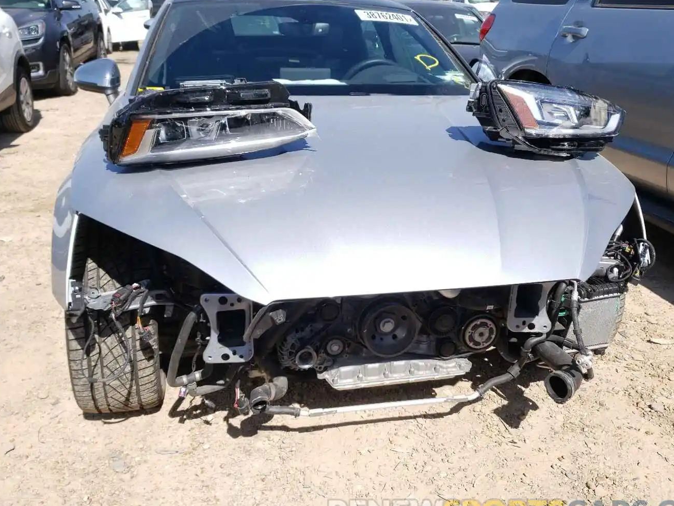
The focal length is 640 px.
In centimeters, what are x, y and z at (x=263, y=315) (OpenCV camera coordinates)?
(-22, 18, 188)

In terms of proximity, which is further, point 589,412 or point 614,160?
point 614,160

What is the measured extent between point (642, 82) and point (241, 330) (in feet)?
9.04

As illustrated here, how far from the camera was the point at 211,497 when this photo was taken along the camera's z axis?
82.7 inches

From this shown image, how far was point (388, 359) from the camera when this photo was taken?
7.11ft

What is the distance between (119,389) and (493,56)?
3.96 m

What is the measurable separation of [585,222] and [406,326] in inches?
26.1

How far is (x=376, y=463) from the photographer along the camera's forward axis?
225 cm

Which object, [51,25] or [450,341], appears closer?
[450,341]

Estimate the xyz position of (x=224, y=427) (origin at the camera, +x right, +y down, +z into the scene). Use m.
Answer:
(-0.42, 0.66, 2.42)

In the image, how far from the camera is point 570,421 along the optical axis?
248cm

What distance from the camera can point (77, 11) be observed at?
9736 millimetres

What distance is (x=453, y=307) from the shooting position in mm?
2185

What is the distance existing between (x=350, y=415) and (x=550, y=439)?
29.6 inches

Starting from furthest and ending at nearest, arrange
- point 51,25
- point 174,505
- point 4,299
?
1. point 51,25
2. point 4,299
3. point 174,505

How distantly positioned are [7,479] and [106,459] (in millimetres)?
313

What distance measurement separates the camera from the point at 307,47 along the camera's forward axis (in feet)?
10.2

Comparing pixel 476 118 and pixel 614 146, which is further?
pixel 614 146

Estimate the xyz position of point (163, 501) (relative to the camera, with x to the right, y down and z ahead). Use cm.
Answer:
(-56, 80, 209)

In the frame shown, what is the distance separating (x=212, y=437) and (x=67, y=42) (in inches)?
326

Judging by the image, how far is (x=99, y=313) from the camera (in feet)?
6.91

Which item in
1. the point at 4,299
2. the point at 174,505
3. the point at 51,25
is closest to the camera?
the point at 174,505

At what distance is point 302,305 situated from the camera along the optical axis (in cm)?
200
